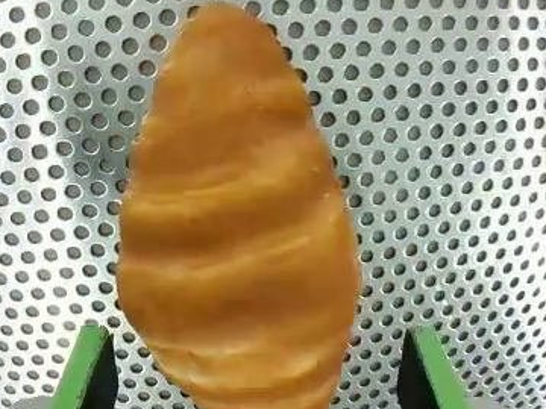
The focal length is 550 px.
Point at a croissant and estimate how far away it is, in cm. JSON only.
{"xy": [238, 226], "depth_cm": 13.1}
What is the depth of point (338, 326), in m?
0.144
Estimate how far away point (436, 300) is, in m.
0.196
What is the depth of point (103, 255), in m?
0.173
